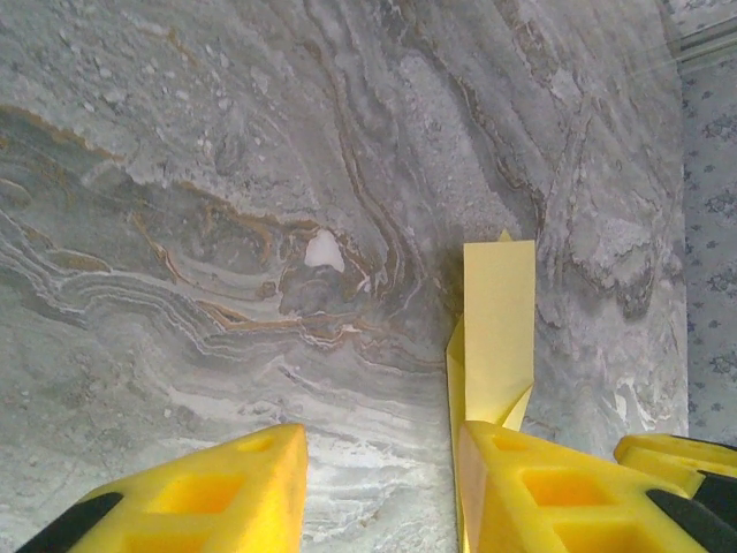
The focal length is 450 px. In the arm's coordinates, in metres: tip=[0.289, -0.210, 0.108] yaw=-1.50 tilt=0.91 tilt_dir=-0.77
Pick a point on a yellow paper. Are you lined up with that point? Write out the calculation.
Yellow paper: pixel (492, 342)
Going straight down, the gripper lands at: (198, 395)
Offset right in the image ≈ 0.165 m
Offset up in the image ≈ 0.015 m
Image right, in the arm's axes = (cos(yaw), sin(yaw)) = (cos(-1.50), sin(-1.50)) = (0.071, -0.997)
Image up, in the arm's axes = (-sin(yaw), cos(yaw)) = (0.997, 0.071)
Move = offset right × image right + offset up × image up = 0.165 × (0.071, -0.997) + 0.015 × (0.997, 0.071) = (0.027, -0.163) m
Target = tip + move = (0.289, -0.210) + (0.027, -0.163) = (0.316, -0.373) m
Length of the move = √(0.027² + (-0.163)²) = 0.165 m
Lined up (within 0.02 m)? 0.165 ≥ 0.02, so no
